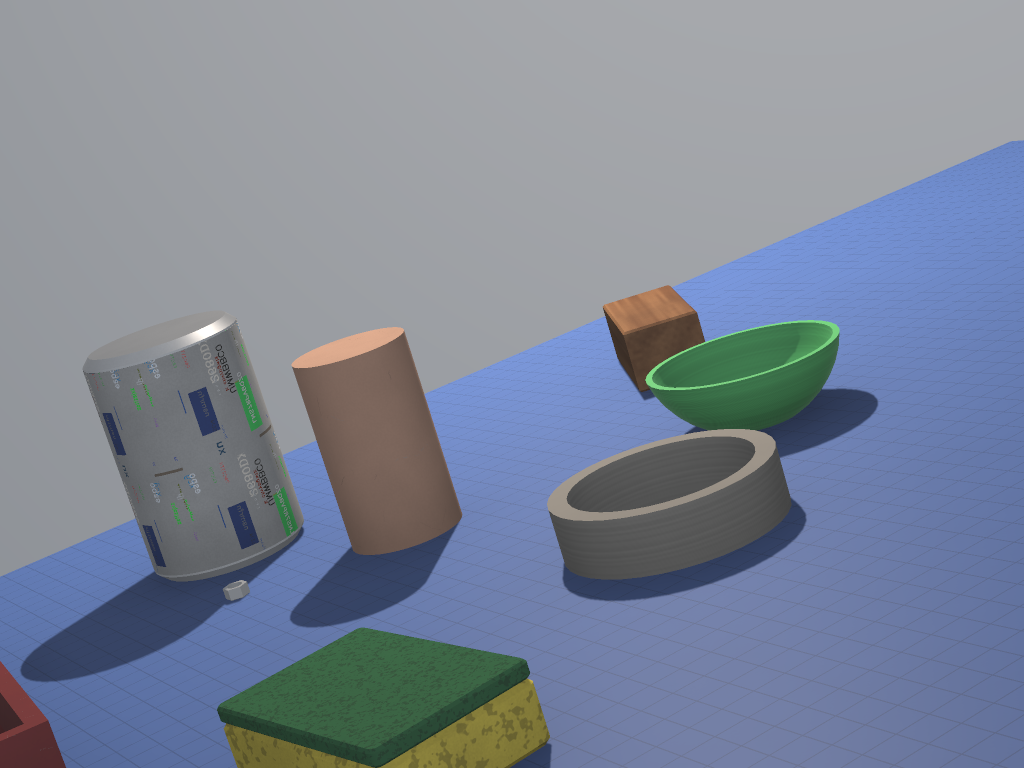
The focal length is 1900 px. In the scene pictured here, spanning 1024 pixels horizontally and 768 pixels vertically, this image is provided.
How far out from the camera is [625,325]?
0.974m

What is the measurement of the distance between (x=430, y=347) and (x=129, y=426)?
8.381 feet

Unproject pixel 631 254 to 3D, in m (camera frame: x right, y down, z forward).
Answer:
(0.205, -0.222, 3.263)

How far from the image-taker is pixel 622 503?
0.778 metres

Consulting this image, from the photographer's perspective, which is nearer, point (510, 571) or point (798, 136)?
point (510, 571)

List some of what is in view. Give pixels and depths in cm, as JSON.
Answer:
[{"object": "bowl", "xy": [742, 360], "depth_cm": 89.4}]

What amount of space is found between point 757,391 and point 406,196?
2.558 m

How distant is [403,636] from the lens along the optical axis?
63.2cm

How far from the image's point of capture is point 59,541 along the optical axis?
12.249 ft

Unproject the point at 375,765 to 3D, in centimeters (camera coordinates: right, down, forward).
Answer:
(-3.9, 11.0, 54.8)

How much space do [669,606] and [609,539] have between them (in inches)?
1.84

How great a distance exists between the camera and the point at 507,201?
3291 mm

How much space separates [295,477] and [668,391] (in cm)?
25.8

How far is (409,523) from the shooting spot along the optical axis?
82.5 cm

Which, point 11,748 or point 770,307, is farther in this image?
point 770,307

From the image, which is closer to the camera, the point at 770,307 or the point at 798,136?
the point at 770,307

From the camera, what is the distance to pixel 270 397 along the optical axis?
3.521 meters

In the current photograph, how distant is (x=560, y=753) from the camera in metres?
0.577
